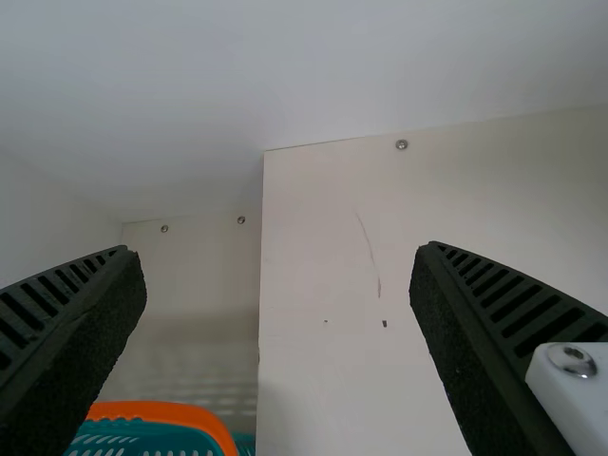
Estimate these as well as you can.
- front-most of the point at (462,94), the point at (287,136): the point at (462,94)
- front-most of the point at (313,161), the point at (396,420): the point at (396,420)
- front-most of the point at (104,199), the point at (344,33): the point at (344,33)
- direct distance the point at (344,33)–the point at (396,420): 13.6 in
